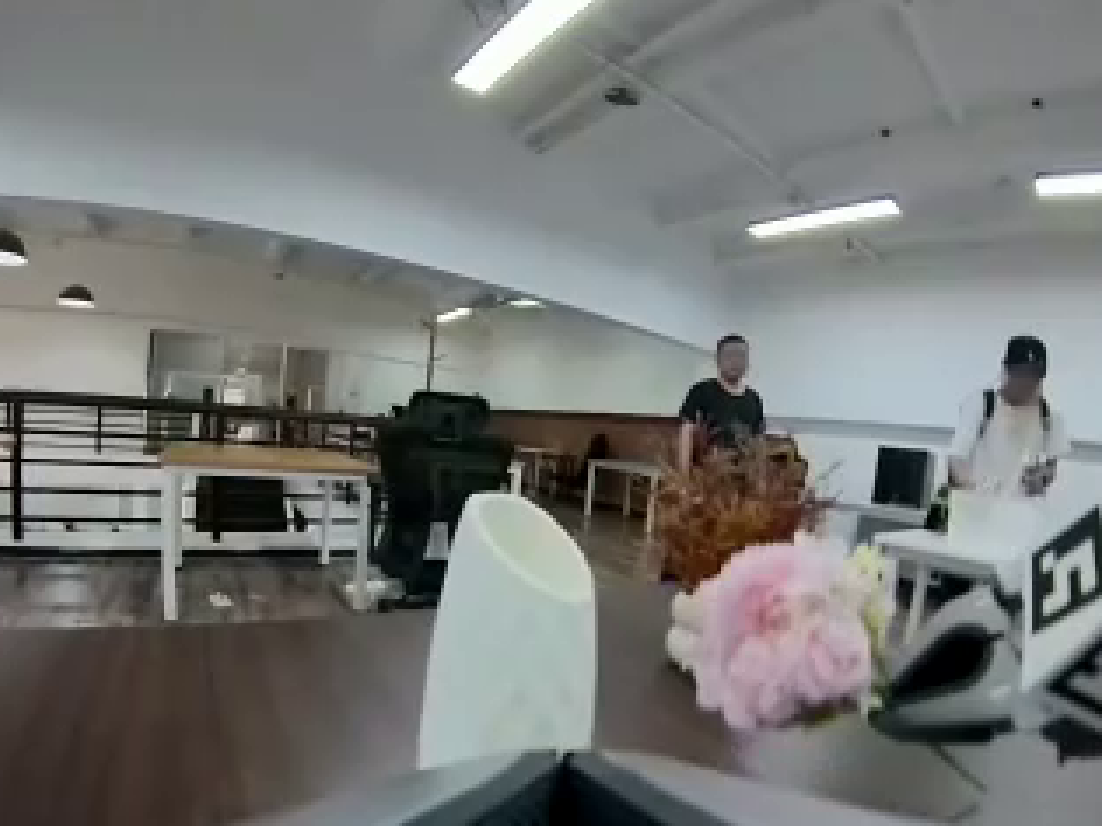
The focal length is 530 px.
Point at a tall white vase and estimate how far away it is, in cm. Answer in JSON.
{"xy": [505, 635], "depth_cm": 18.4}
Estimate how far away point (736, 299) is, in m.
5.239
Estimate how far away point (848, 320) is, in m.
4.343
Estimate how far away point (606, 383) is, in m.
5.826
